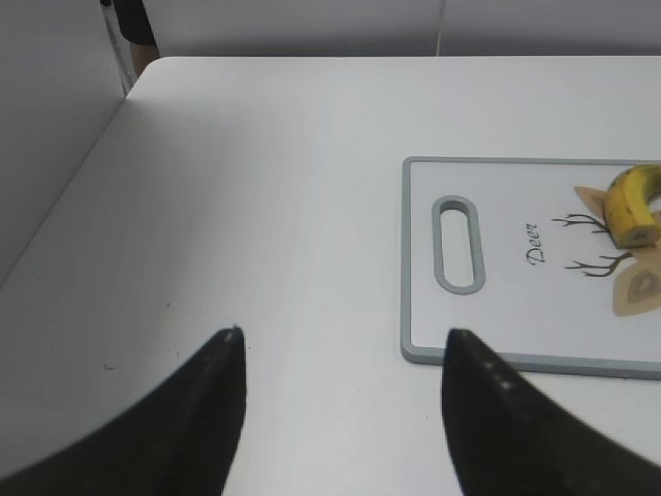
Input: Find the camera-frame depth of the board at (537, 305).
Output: ~399 millimetres
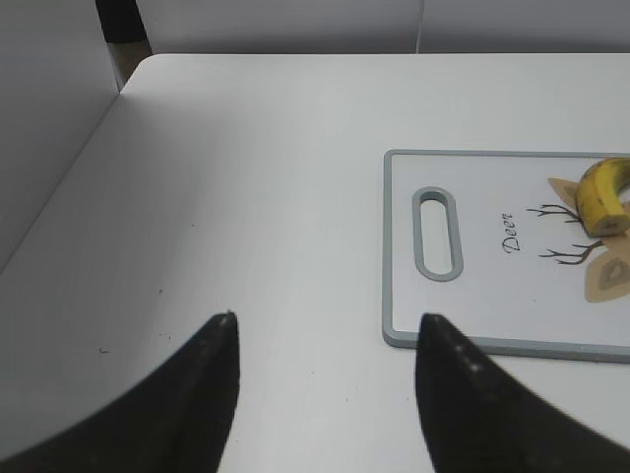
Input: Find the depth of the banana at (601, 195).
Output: ~420 millimetres
